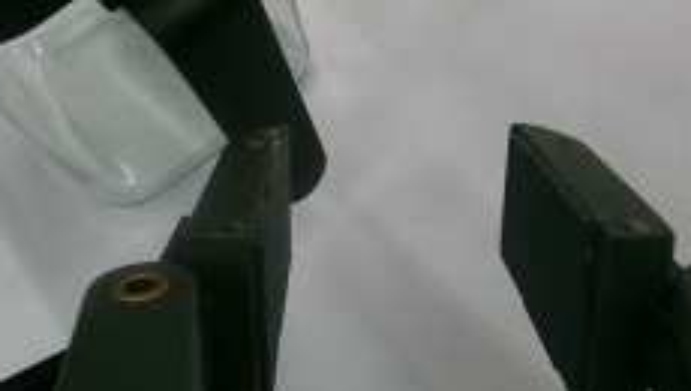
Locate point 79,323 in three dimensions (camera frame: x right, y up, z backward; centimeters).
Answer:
(-2.6, -1.2, -6.4)

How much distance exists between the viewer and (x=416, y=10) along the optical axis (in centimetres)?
18.7

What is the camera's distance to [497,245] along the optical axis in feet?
0.493

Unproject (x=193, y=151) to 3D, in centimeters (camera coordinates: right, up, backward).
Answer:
(-3.9, 1.1, -16.9)

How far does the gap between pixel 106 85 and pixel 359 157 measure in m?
0.064

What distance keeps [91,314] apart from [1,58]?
7.0cm

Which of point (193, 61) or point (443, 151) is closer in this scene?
point (193, 61)

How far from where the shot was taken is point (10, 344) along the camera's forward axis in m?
0.158

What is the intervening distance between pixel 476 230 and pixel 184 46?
8.1 cm

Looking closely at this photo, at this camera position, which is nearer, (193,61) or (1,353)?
(193,61)

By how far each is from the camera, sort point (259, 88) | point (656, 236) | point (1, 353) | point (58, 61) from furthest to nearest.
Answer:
point (1, 353), point (58, 61), point (259, 88), point (656, 236)

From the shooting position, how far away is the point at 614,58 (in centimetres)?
16.8

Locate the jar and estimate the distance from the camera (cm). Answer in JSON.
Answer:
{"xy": [118, 106], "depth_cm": 14.0}

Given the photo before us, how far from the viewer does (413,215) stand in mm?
157

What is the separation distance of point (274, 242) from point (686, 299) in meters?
0.047

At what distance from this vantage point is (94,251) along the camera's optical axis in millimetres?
167

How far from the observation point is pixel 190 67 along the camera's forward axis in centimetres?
10.6

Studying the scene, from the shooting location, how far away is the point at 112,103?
0.139 meters
